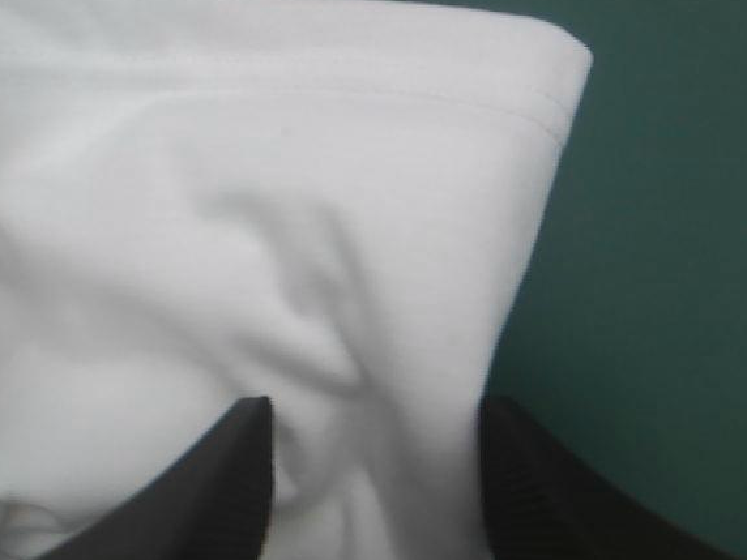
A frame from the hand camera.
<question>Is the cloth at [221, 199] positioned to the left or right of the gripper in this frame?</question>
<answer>My answer: left.</answer>
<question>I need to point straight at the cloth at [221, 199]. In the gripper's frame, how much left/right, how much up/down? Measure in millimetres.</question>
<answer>Shift 36 mm to the left and 35 mm up.</answer>
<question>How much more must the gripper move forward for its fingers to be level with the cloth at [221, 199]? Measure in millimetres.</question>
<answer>I'd say 51 mm.</answer>
